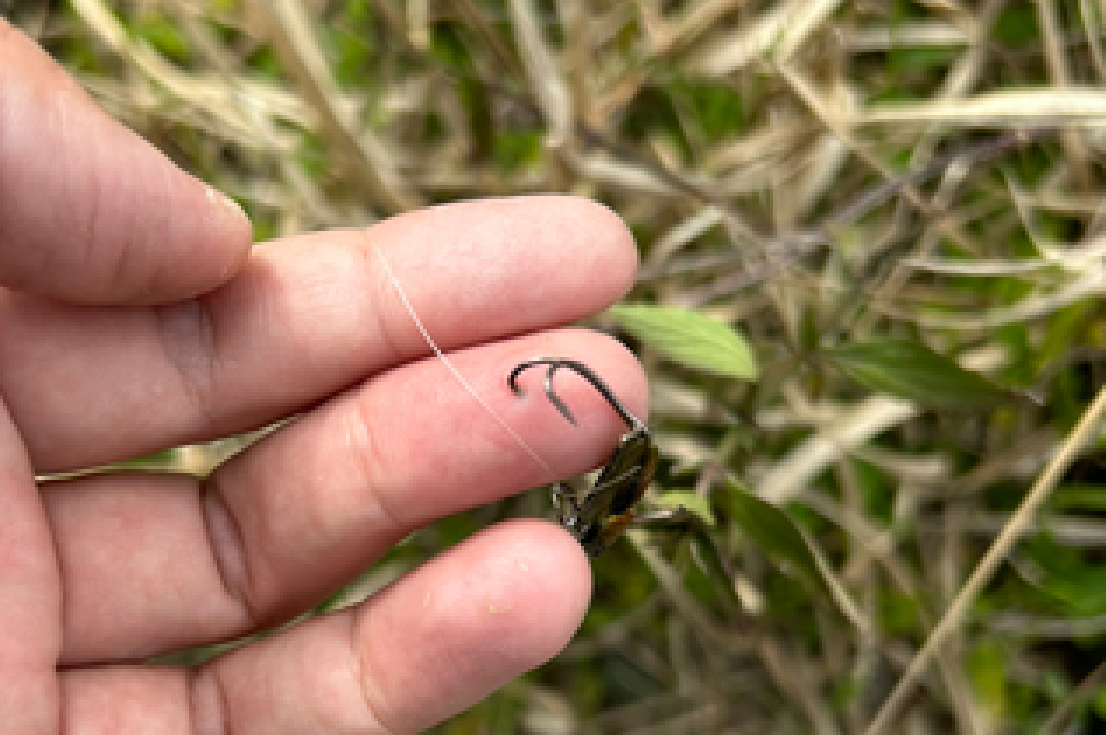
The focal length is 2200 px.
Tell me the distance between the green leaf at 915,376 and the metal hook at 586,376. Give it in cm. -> 4.8 centimetres
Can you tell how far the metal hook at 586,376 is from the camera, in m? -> 0.259 metres
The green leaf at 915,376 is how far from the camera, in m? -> 0.280 metres
